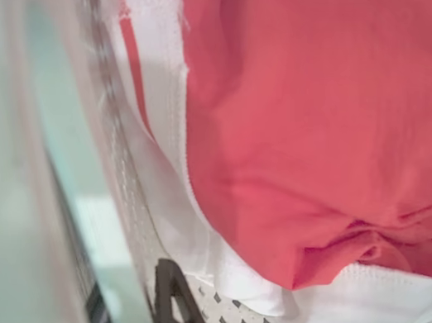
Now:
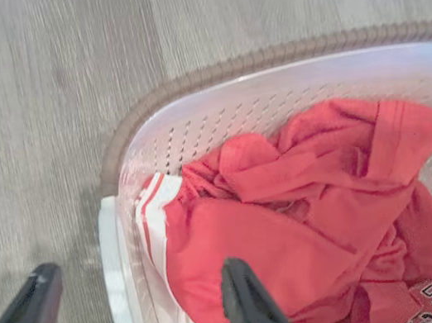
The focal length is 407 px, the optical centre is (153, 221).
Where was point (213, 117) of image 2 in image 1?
out of view
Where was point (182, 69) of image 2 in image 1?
out of view
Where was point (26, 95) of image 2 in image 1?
out of view
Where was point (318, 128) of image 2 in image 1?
out of view
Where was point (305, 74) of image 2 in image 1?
out of view
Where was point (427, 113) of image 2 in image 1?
out of view
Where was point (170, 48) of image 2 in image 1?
out of view
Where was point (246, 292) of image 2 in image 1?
on the gripper
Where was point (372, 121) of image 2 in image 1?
out of view
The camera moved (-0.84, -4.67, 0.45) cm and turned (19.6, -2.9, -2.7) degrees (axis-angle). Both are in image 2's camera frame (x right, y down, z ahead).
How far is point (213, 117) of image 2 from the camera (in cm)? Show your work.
In image 1: out of view, so can't triangulate
Estimated depth ≈ 27.7 cm
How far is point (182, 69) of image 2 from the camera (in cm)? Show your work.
In image 1: out of view, so can't triangulate
Estimated depth ≈ 39.2 cm
